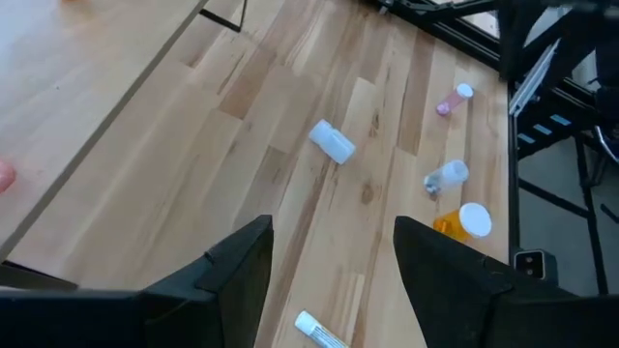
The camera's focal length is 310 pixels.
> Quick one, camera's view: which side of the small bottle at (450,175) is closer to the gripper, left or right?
Left
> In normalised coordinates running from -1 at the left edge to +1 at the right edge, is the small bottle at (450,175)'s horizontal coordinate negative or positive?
Positive
